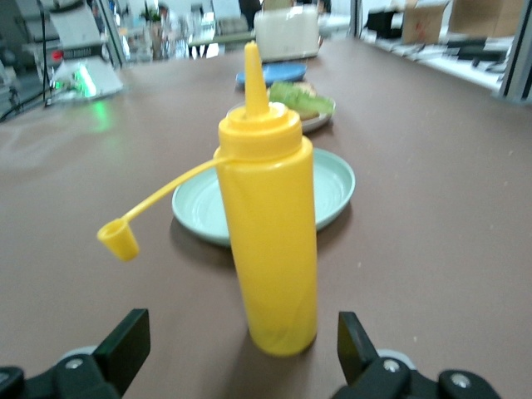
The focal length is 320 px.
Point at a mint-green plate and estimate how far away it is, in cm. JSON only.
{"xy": [196, 199], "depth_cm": 36.4}
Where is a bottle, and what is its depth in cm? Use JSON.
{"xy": [267, 186], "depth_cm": 13.6}
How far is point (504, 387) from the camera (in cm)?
17.5
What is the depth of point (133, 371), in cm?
13.2
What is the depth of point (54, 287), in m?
0.284
